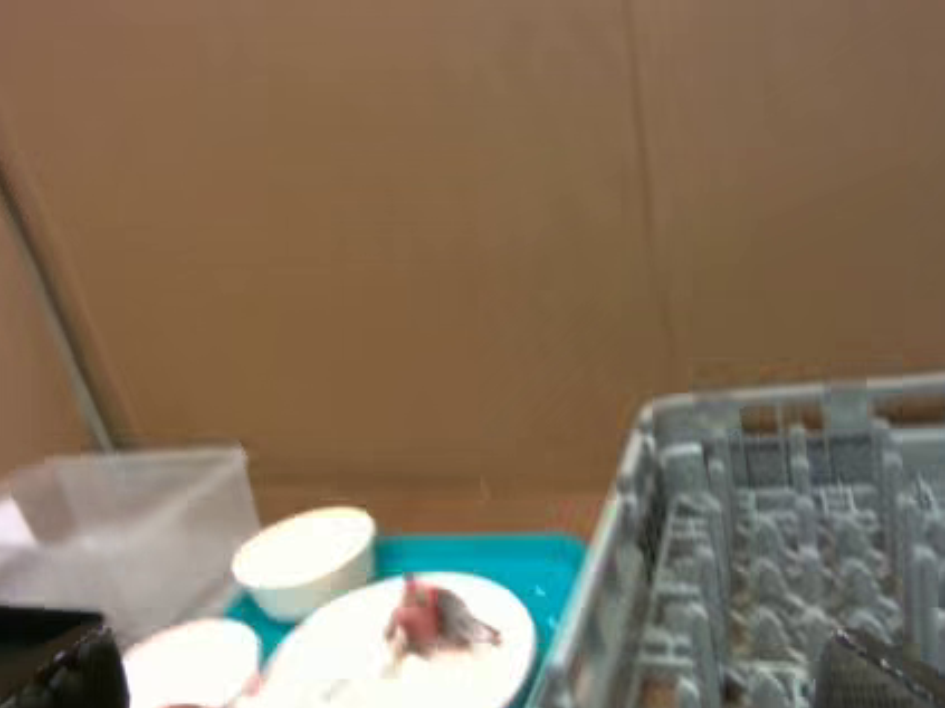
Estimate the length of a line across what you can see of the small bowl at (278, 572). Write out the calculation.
True size: about 11.1 cm
Edge pixels: (252, 590), (373, 524)
Size in the image = sqrt((373 - 252)^2 + (590 - 524)^2) = 138 px
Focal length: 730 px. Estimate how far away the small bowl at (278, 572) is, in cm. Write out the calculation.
Distance from the camera = focal length * true size / size in the image = 730 * 11.1 / 138 = 58.7 cm
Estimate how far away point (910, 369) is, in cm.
55.1
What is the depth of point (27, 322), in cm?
101.0
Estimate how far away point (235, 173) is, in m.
0.761
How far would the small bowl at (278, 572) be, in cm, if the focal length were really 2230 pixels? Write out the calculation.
Distance from the camera = focal length * true size / size in the image = 2230 * 11.1 / 138 = 179.4 cm
